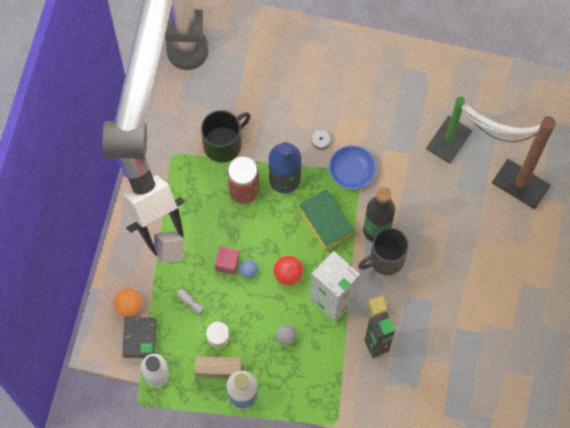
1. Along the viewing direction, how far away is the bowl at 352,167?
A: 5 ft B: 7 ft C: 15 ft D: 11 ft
D
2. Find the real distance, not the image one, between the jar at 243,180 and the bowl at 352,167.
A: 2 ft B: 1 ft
B
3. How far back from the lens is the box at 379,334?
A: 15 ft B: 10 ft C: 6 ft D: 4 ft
B
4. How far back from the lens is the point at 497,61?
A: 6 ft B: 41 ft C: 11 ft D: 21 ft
C
